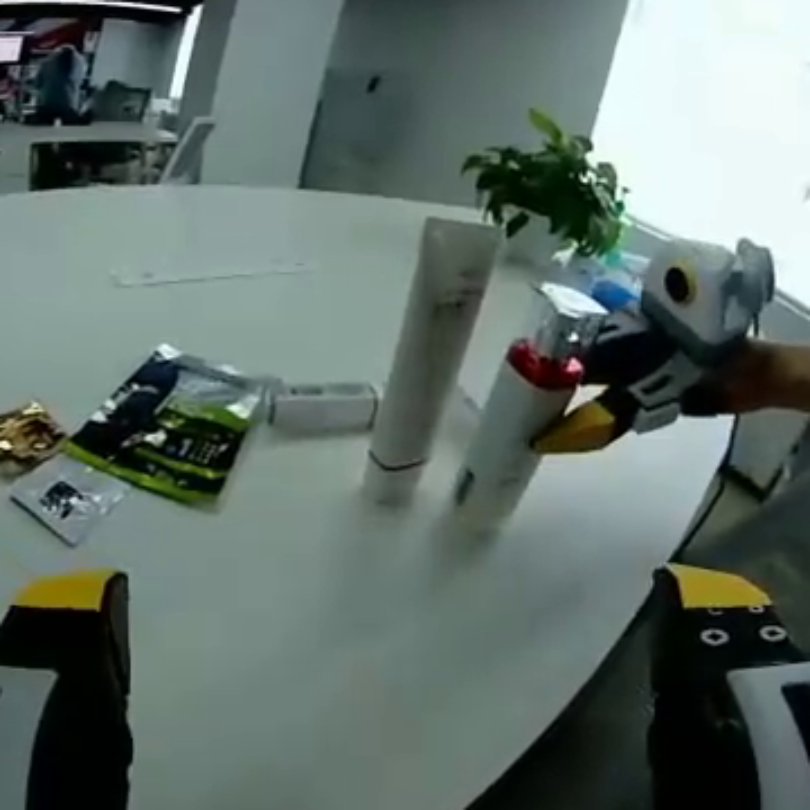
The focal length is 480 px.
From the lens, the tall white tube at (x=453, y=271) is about twenty-four centimetres away.
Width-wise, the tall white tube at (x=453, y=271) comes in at four centimetres.
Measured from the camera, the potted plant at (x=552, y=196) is ninety-five centimetres away.
